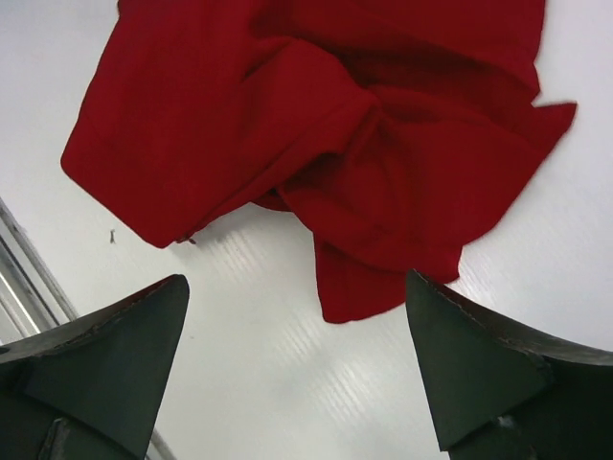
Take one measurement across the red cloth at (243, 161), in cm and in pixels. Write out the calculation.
True size ~ 33.1 cm
Edges: (62, 161), (541, 161)
Size in pixels = 541 - 62 = 479 px
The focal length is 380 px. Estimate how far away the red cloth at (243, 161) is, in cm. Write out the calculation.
Distance = focal length * true size / size in pixels = 380 * 33.1 / 479 = 26.3 cm
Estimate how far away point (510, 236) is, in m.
0.277
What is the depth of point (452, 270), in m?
0.268
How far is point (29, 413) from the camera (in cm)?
6.6
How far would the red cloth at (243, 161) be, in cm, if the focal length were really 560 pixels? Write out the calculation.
Distance = focal length * true size / size in pixels = 560 * 33.1 / 479 = 38.7 cm
